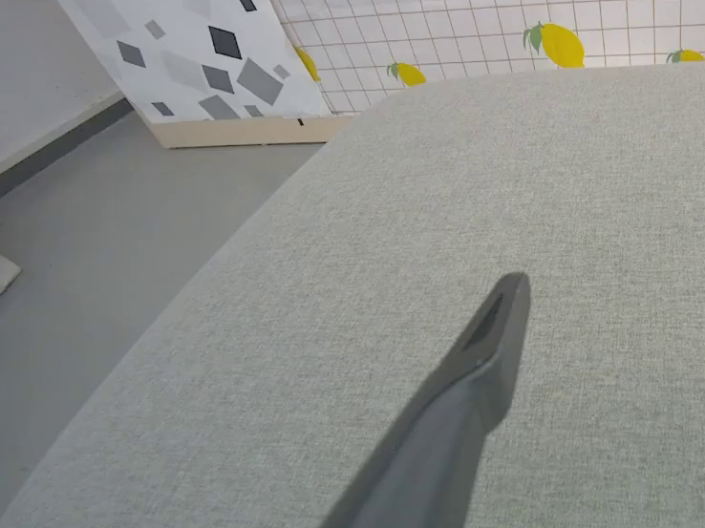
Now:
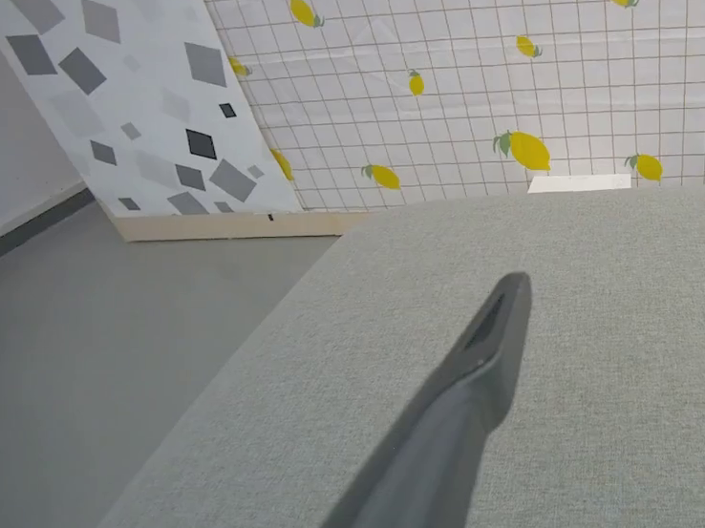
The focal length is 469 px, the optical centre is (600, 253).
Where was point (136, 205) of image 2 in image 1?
[169, 110]
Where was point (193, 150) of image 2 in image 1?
[218, 49]
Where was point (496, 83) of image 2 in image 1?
out of view
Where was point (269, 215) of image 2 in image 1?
[299, 119]
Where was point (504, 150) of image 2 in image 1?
[535, 45]
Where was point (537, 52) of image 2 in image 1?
out of view
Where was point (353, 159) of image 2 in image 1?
[378, 57]
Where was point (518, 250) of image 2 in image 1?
[543, 119]
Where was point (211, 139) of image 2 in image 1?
[234, 37]
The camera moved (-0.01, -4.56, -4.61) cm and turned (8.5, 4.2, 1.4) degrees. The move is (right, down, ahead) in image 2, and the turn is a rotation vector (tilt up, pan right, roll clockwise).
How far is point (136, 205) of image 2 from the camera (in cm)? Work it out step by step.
Same point in image 1: (169, 110)
Lens distortion: too large to triangulate
Estimated depth ≈ 114.3 cm
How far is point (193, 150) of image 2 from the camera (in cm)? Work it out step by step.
Same point in image 1: (218, 49)
Lens distortion: too large to triangulate
Estimated depth ≈ 104.3 cm
